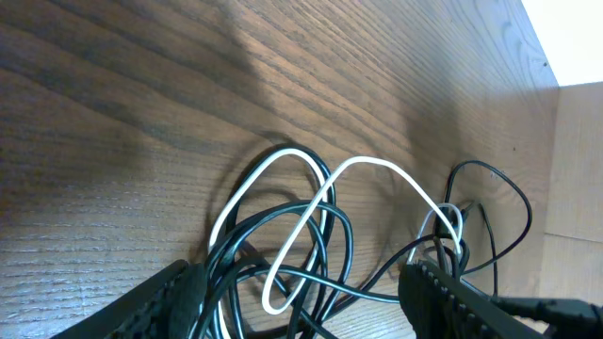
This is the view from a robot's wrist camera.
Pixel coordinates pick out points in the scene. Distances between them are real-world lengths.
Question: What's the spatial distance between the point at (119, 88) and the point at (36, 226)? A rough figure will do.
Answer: around 6 centimeters

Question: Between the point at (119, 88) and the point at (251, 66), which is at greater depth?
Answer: the point at (251, 66)

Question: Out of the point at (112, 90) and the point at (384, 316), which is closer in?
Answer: the point at (112, 90)

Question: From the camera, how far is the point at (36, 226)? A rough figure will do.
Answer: around 11 centimeters

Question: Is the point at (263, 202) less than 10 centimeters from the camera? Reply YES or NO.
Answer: NO

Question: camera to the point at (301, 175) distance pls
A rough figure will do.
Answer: around 19 centimeters

